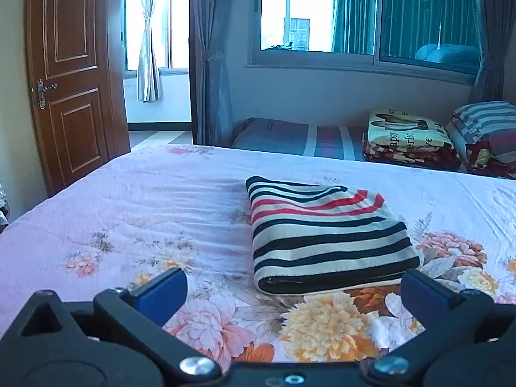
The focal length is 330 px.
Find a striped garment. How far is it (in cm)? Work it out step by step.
Position in the image: (325, 237)
Opposite edges: (252, 239), (406, 226)
Apparent size = √((406 − 252)² + (239 − 226)²) = 155 px
Physical size ≈ 22.3 cm
Depth = focal length × physical size ÷ apparent size = 330 × 22.3 ÷ 155 = 47.5 cm
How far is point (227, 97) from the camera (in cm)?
206.4
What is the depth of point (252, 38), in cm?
200.3
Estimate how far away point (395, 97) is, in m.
2.075
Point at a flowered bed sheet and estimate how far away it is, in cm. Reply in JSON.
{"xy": [127, 211], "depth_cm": 57.7}
